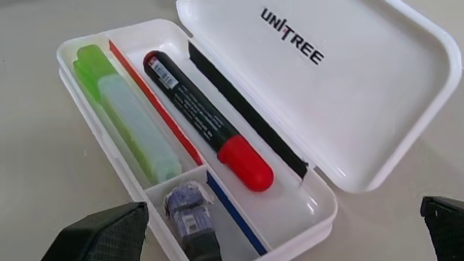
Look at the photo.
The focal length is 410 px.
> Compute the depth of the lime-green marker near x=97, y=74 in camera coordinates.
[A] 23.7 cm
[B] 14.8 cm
A
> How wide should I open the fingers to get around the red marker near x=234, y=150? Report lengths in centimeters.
1.7 cm
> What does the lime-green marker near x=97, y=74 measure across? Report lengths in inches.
0.7 in
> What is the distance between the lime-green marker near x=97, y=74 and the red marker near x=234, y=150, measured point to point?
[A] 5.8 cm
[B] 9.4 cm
B
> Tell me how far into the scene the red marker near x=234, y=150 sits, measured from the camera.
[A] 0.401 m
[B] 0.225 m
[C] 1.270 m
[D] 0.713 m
B
